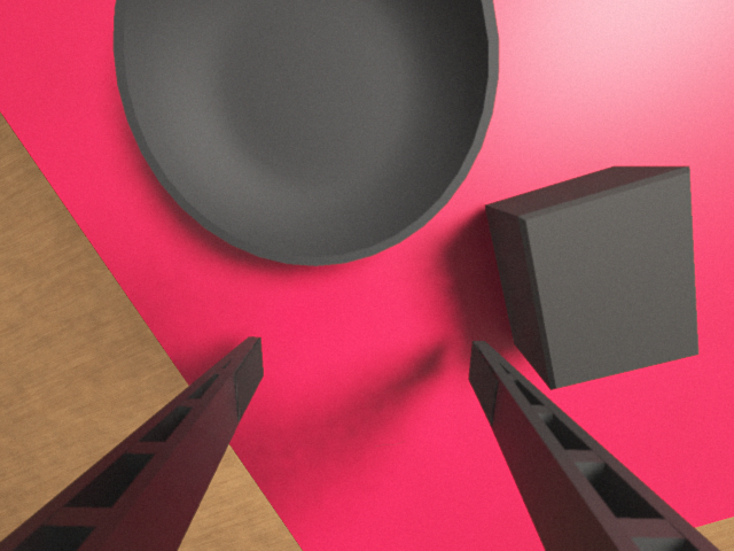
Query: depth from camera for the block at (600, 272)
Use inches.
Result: 4 inches
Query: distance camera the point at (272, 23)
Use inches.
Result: 4 inches
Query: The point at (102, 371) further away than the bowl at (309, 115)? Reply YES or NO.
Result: YES
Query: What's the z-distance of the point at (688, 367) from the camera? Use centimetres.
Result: 15 centimetres
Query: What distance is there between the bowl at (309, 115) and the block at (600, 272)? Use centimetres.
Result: 10 centimetres
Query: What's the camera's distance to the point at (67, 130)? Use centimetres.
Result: 13 centimetres
